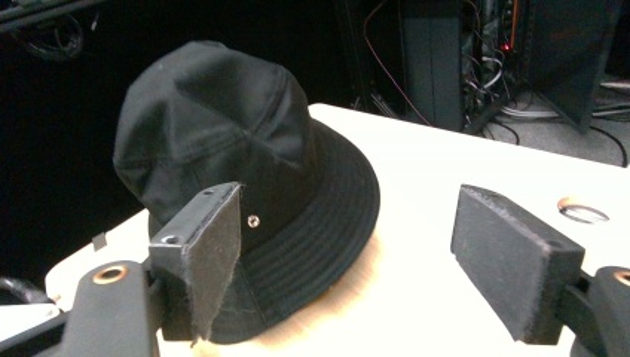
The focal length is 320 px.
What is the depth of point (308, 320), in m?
0.325
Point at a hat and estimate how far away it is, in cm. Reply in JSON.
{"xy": [217, 127], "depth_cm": 22.0}
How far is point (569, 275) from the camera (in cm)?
6.5
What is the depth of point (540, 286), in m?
0.066
